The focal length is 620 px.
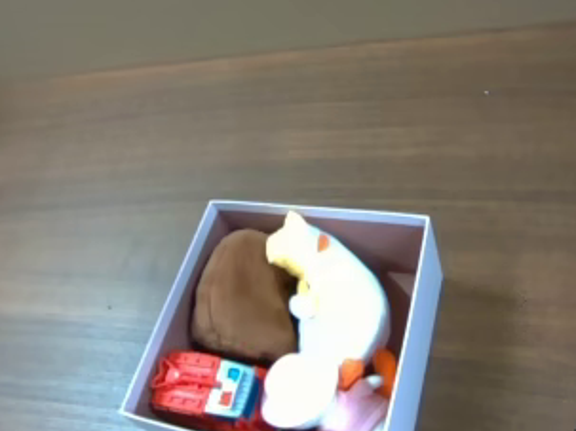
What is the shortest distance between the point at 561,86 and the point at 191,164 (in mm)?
401

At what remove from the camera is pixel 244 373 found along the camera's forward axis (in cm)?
45.7

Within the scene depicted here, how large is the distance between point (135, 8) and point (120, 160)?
0.196 metres

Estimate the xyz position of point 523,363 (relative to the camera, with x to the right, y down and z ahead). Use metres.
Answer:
(0.177, 0.111, 0.468)

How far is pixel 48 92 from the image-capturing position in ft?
2.909

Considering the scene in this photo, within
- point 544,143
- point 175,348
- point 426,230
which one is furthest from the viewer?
point 544,143

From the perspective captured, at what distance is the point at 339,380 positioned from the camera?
1.465ft

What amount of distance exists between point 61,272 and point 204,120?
0.240 m

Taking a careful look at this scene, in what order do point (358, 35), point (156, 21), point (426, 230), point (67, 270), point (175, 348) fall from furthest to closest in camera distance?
1. point (156, 21)
2. point (358, 35)
3. point (67, 270)
4. point (175, 348)
5. point (426, 230)

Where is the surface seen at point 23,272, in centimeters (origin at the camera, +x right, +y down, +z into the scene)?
(-29.5, 6.3, 68.6)

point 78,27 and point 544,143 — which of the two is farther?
point 78,27

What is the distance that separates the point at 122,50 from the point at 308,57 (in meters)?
0.267

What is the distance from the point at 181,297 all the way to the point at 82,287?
0.196 m

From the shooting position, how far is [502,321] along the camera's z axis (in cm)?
49.2

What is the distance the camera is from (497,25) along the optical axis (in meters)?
0.676

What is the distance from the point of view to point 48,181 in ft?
2.519

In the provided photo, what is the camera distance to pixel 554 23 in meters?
0.660

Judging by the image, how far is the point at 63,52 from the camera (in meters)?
0.861

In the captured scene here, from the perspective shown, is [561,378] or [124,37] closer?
[561,378]

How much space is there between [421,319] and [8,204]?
1.800ft

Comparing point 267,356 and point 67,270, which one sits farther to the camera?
point 67,270

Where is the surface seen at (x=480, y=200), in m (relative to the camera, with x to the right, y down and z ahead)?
(0.174, -0.014, 0.562)

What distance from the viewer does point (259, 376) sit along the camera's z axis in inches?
18.15
